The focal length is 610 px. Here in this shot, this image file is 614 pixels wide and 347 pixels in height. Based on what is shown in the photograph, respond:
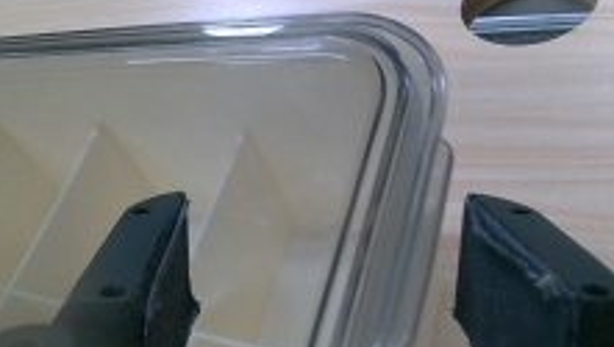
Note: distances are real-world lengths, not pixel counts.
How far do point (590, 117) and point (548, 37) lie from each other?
48 mm

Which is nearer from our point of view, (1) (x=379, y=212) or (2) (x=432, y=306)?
(1) (x=379, y=212)

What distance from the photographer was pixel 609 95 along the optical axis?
8.11 inches

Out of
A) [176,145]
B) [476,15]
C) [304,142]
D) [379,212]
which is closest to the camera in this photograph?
[379,212]

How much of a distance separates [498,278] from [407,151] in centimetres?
3.9

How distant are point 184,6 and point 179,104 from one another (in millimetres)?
155

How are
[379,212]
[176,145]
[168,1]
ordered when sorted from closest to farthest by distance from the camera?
[379,212], [176,145], [168,1]

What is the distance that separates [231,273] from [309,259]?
35mm

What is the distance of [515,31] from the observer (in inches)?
9.71

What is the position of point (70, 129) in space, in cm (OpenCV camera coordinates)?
(-8.4, -1.6, 21.0)

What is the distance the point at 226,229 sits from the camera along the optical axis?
17.2cm

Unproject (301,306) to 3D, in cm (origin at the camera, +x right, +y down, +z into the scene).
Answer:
(-0.2, 4.4, 19.5)

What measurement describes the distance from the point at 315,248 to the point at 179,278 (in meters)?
0.120

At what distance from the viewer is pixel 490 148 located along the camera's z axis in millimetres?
209

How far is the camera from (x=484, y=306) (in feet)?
0.301

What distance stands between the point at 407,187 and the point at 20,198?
7.20 inches

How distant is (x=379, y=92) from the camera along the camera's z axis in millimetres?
141

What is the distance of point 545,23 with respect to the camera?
24.9 cm

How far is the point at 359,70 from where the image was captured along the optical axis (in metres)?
0.143

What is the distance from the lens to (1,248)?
22.4 centimetres

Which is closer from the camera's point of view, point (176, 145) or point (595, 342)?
point (595, 342)

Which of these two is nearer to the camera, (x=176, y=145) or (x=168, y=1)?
(x=176, y=145)

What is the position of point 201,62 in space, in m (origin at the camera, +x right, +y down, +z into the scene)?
(-0.029, -0.030, 0.165)
